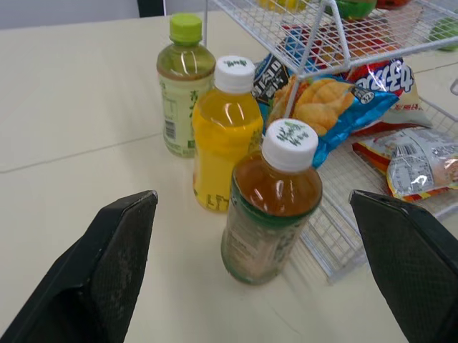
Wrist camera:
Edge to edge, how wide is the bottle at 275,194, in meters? My estimate is 0.056 m.
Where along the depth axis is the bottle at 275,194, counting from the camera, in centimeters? Around 17.3 cm.
